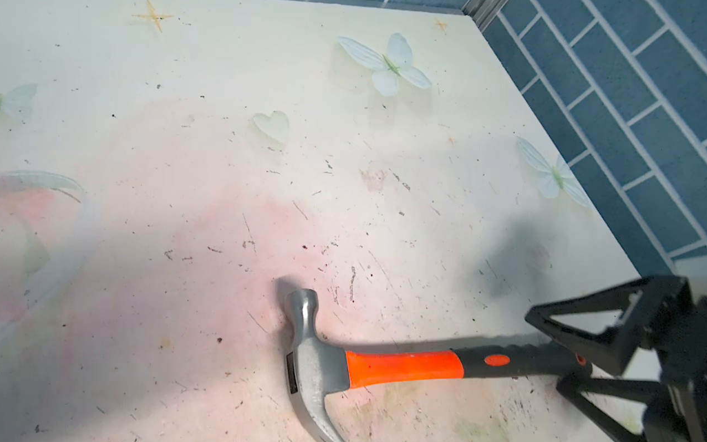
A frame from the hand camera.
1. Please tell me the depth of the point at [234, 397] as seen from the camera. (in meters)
0.206
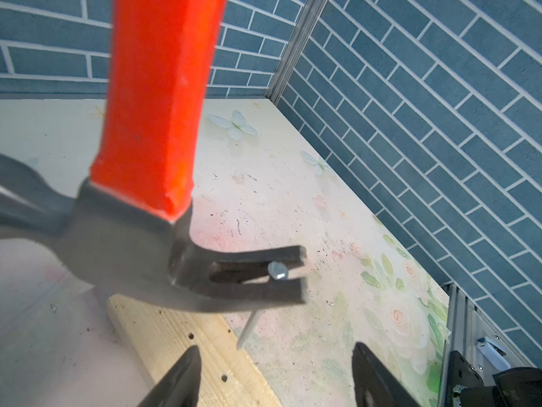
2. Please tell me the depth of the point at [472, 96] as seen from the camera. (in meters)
0.459
